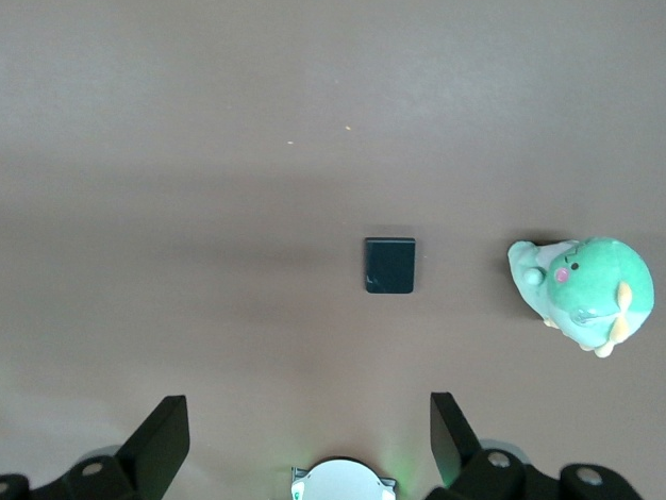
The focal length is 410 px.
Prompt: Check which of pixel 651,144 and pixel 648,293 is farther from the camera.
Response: pixel 651,144

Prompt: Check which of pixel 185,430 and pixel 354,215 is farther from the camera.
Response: pixel 354,215

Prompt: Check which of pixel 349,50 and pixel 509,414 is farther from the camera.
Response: pixel 509,414

